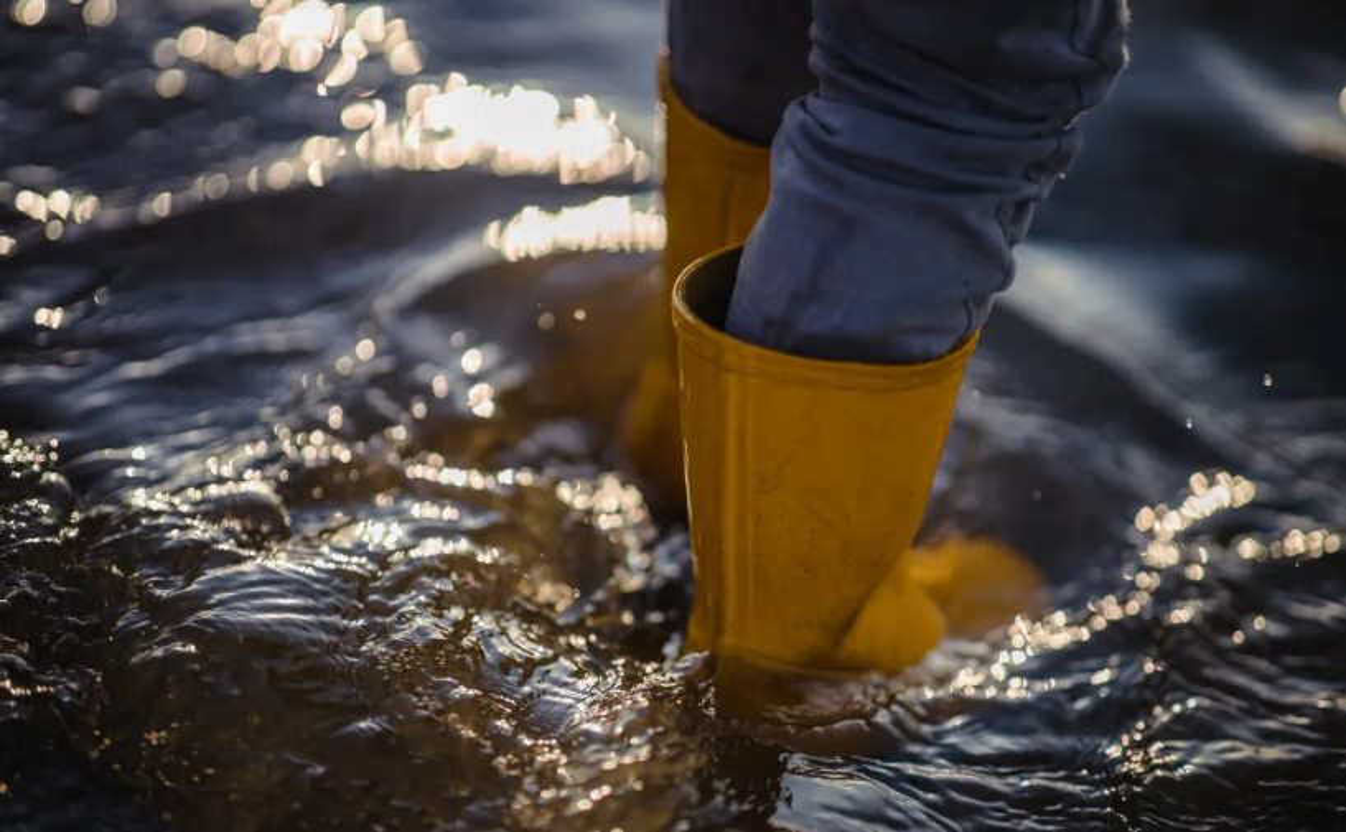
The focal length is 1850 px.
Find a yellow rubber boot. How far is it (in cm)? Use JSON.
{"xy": [694, 233], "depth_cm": 83.3}
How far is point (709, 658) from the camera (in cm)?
74.6
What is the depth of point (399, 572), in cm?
75.9
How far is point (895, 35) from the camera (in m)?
0.633
